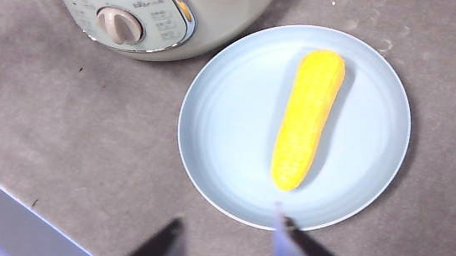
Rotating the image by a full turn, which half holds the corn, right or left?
right
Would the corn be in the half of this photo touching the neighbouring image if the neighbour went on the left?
no
